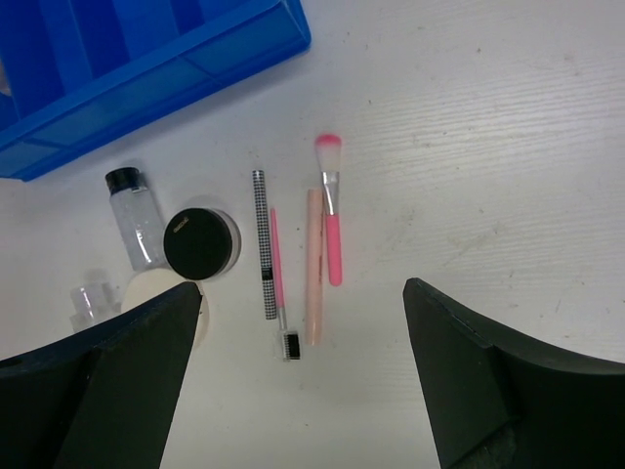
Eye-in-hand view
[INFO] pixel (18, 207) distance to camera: 409mm
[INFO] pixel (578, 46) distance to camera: 270mm
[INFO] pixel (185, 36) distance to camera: 255mm
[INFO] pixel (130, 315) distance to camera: 106mm
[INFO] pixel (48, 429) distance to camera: 65mm
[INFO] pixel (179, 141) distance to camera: 355mm
